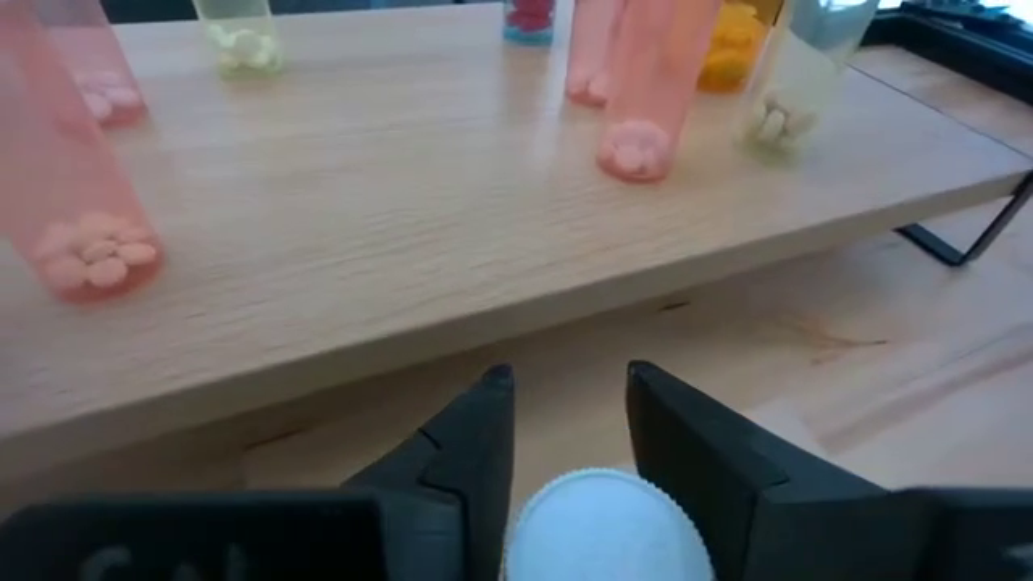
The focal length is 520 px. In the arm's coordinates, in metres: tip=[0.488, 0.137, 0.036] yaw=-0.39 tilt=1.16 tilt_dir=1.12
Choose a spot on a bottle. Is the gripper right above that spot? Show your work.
Bottle: pixel (665, 29)
Going straight down, the gripper lands at: (542, 476)
Gap right in the picture ≈ 0.019 m
Gap up in the picture ≈ 0.069 m
Picture right, in the arm's axes = (cos(yaw), sin(yaw)) = (cos(-0.39), sin(-0.39)) = (0.925, -0.380)
Picture up, in the arm's axes = (-sin(yaw), cos(yaw)) = (0.380, 0.925)
Move = gap right * picture right + gap up * picture up = 0.019 * (0.925, -0.380) + 0.069 * (0.380, 0.925) = (0.044, 0.057) m
Goal = tip + move = (0.488, 0.137) + (0.044, 0.057) = (0.532, 0.194) m
Length of the move = sqrt(0.044^2 + 0.057^2) = 0.072 m
Lined up (within 0.02 m)? 0.072 >= 0.02, so no
